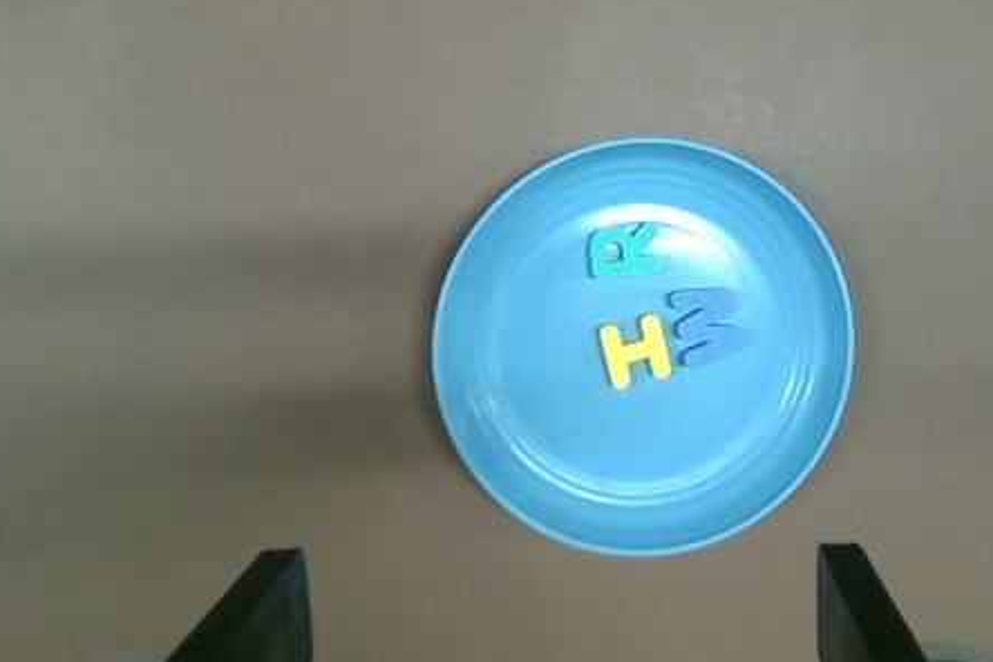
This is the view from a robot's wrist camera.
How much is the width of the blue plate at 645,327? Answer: 19.7 cm.
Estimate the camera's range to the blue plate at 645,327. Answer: 41.9 cm.
